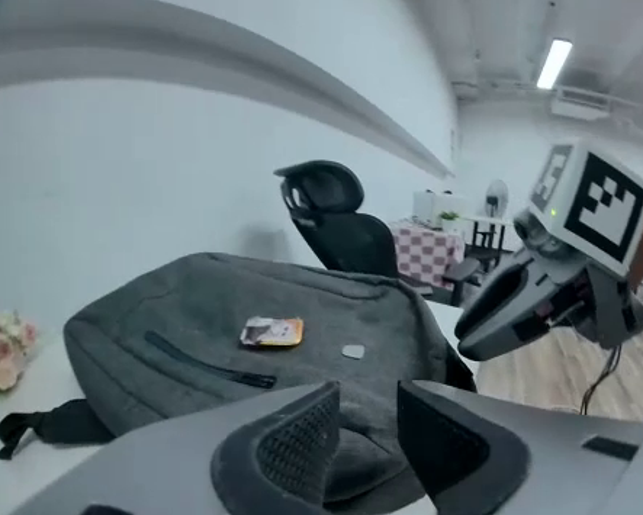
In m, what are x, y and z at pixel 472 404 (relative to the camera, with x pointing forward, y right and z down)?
(0.061, 0.056, 0.057)

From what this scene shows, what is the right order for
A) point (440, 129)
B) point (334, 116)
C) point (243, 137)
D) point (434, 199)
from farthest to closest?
1. point (440, 129)
2. point (434, 199)
3. point (334, 116)
4. point (243, 137)

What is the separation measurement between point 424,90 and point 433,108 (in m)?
0.387

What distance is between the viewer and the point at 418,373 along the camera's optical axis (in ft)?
0.584

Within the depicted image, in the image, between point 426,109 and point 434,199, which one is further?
point 426,109

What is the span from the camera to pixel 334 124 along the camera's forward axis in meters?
1.152

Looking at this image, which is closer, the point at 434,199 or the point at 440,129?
the point at 434,199

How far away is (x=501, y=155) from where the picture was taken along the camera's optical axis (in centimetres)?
310.8

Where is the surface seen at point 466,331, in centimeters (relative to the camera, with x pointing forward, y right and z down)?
(16.7, 13.2, 6.9)

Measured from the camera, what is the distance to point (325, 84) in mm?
929

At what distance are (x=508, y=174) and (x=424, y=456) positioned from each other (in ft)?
15.785

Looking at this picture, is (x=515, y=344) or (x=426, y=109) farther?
(x=426, y=109)

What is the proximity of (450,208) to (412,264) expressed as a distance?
53.2 centimetres

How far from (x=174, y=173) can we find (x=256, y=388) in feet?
2.300

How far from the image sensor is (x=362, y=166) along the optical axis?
4.673 feet

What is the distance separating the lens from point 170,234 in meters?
0.644

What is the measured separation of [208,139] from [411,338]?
2.719 feet

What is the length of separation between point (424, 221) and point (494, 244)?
2.014 meters

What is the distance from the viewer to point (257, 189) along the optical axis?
86.6 cm

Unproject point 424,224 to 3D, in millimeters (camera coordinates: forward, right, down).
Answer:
(1640, 825, -285)

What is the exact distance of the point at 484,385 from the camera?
0.885 metres

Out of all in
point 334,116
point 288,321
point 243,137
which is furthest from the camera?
point 334,116

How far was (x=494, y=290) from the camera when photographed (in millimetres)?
167
